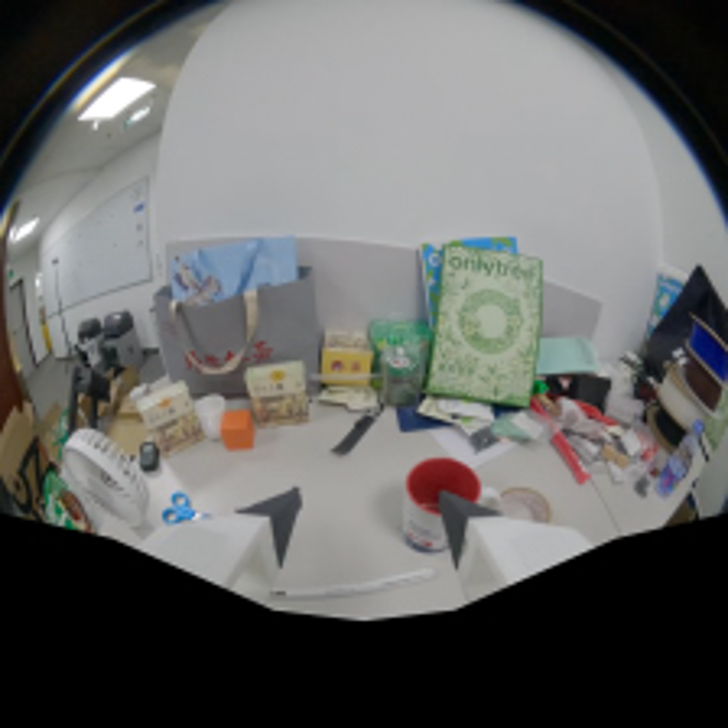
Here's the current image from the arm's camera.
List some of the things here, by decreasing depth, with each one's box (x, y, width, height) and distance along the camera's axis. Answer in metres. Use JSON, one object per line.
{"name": "green plastic pouch", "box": [370, 318, 62, 56], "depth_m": 0.559}
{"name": "yellow box", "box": [322, 332, 52, 55], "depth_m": 0.532}
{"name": "green onlytree box", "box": [426, 247, 117, 159], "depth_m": 0.483}
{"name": "black knife", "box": [332, 406, 52, 49], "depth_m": 0.460}
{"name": "beige small box", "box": [247, 361, 62, 68], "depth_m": 0.456}
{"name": "gray tote bag", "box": [153, 266, 169, 130], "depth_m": 0.447}
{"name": "orange cube", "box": [221, 410, 33, 42], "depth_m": 0.417}
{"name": "beige small box", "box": [136, 384, 69, 74], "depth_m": 0.374}
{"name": "blue scissors", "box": [162, 491, 46, 32], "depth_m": 0.295}
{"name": "red and white mug", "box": [403, 458, 97, 94], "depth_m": 0.253}

